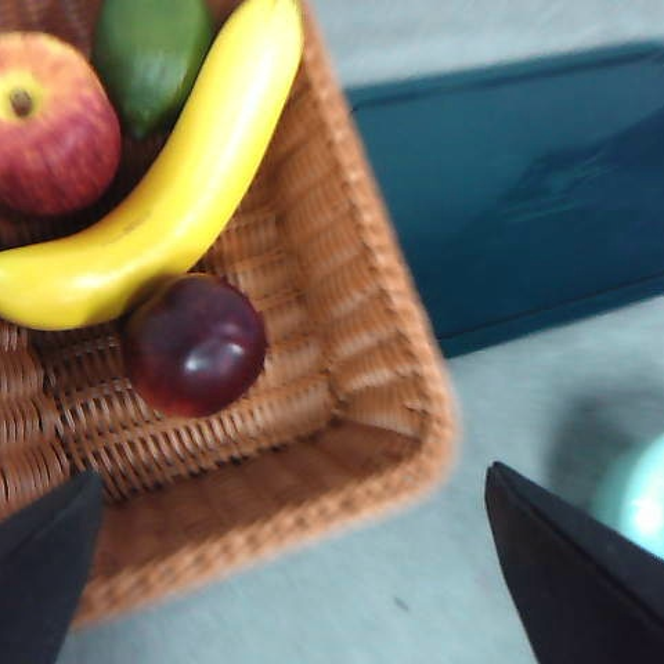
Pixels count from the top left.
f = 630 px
Question: side-to-side offset of the banana from fingertips
(in millimetres) Just the number. Positive means left.
Answer: 65

Question: How far forward must the end effector still travel before its fingertips draw even with the banana? (in millimetres) Just the number.
Answer: 173

Question: the plum less than 300 millimeters from the end effector fingertips
(yes/no)
Answer: Yes

Question: How far past the fingertips, in the pointing direction, is the basket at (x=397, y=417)? (in millimetres) Just the number.
Answer: 143

